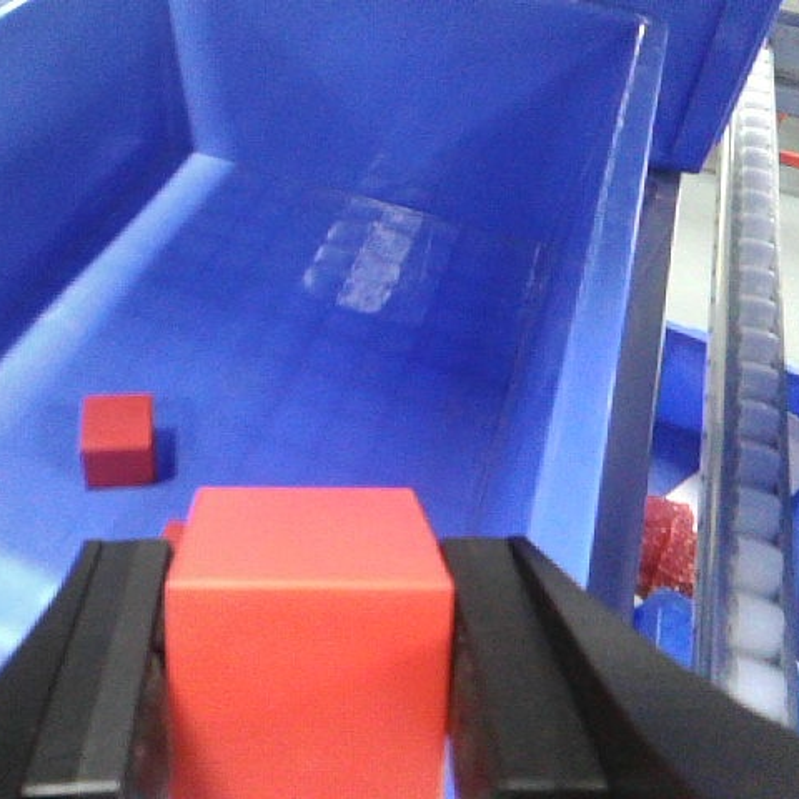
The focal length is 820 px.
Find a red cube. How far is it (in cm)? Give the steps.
Position in the image: (119, 420)
Endpoints: (117, 395), (117, 485)
Apparent span = 485 − 395 = 90 px
Actual span ≈ 4.7 cm
Depth = focal length × actual span ÷ apparent span = 820 × 4.7 ÷ 90 = 42.8 cm
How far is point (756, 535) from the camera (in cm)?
46.3
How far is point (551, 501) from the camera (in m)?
0.250
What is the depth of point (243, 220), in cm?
60.8
